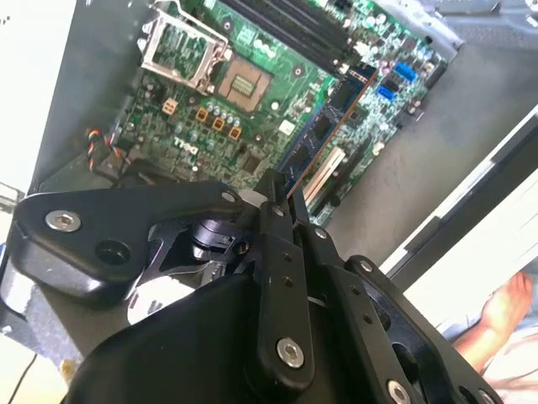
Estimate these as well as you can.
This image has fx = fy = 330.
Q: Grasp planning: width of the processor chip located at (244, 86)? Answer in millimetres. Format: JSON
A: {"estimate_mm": 39}
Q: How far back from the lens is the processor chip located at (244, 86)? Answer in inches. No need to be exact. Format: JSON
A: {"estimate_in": 13}
